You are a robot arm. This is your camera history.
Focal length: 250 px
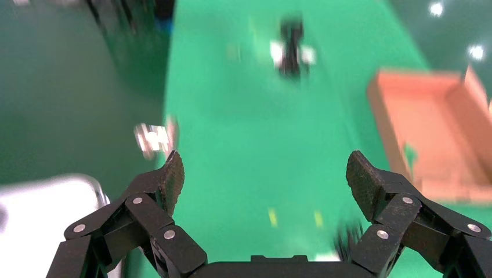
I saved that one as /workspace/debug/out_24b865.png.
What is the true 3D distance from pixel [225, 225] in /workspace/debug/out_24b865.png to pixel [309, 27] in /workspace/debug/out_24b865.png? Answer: 47.9 centimeters
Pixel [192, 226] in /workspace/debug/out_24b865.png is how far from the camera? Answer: 35.7 centimeters
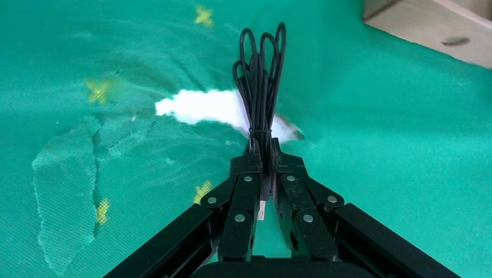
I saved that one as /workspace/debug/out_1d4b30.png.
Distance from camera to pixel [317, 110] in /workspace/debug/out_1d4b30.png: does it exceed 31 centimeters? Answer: no
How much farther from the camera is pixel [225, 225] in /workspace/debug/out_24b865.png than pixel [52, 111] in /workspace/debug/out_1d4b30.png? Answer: 20.2 centimeters
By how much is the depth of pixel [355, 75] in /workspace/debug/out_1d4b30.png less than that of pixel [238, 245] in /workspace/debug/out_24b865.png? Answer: 11.5 centimeters
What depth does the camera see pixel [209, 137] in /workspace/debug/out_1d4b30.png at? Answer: 18.8 centimeters
